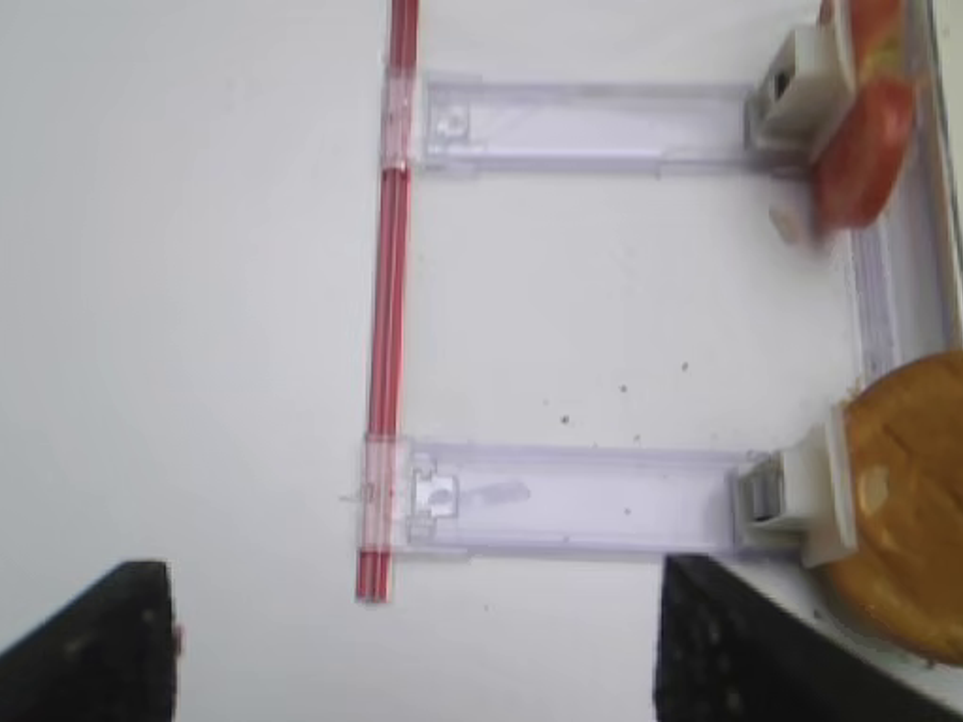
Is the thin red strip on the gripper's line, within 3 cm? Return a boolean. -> false
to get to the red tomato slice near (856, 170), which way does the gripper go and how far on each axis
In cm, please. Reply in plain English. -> The move is 13.8 cm to the right, 3.4 cm up and 18.9 cm forward.
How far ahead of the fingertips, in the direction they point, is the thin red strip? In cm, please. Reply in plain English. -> Looks like 27.8 cm.
